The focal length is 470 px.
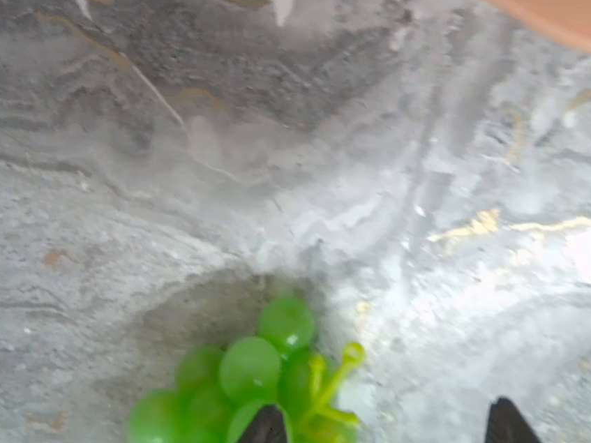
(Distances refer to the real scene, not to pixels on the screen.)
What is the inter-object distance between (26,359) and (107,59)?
0.11 metres

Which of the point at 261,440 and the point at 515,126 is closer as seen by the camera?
the point at 261,440

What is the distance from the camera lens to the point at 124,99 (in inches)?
6.43

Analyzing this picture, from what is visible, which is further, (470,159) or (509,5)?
(470,159)

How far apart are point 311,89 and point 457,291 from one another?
85 mm

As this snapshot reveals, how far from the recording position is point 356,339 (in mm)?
179

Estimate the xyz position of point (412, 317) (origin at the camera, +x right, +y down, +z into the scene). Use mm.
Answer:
(44, 33, 173)

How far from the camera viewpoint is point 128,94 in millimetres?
163

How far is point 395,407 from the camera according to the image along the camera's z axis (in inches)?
7.31

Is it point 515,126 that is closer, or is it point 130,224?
point 515,126

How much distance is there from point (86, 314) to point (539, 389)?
0.17 meters

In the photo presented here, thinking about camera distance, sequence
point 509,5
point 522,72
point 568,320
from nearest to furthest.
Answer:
point 509,5 < point 522,72 < point 568,320

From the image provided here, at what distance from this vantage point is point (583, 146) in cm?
14.5

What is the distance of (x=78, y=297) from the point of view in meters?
0.19

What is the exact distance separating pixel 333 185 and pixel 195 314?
6.7cm

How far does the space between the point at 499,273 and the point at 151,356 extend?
0.13m

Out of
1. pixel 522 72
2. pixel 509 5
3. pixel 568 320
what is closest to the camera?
pixel 509 5

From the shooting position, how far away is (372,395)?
0.18 metres

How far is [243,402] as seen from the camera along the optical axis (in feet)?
0.49

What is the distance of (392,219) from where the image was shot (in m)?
0.16

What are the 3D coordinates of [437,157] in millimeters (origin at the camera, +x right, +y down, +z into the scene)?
(49, -20, 154)

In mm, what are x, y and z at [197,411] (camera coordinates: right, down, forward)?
(-27, 51, 155)

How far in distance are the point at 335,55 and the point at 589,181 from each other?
0.318 feet
